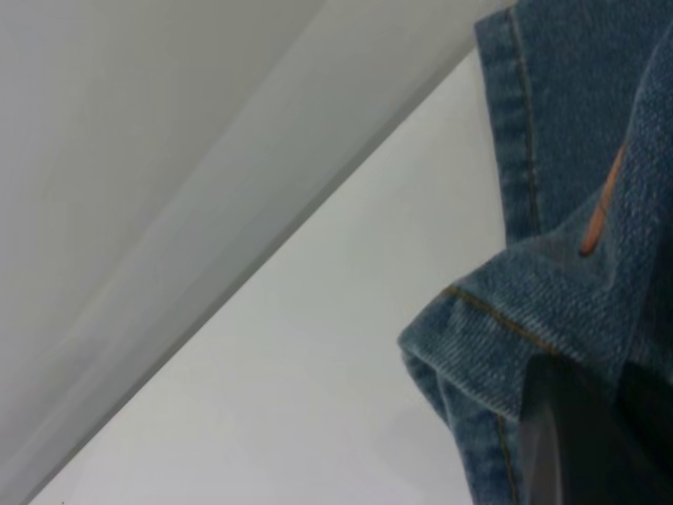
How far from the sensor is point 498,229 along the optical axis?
264mm

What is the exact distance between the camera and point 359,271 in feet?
0.98

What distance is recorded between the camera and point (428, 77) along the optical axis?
0.30 meters

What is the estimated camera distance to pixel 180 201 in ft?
1.14

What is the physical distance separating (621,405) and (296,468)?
213 mm

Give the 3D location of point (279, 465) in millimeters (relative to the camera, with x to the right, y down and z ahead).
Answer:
(-31, 99, 313)

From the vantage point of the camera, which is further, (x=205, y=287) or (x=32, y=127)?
(x=205, y=287)

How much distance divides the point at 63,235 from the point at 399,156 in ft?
0.58

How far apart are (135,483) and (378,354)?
0.17 metres

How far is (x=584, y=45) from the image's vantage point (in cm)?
23.2

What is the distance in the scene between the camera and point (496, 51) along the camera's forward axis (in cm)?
24.7

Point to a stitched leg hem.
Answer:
(494, 327)

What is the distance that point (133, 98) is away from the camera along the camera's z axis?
0.941 ft

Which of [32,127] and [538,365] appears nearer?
[538,365]

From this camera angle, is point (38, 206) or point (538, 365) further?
point (38, 206)

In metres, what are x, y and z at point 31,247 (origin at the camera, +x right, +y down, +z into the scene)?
(-0.159, -0.006, 0.331)

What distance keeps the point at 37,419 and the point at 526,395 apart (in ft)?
1.32

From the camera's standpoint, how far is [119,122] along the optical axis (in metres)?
0.29
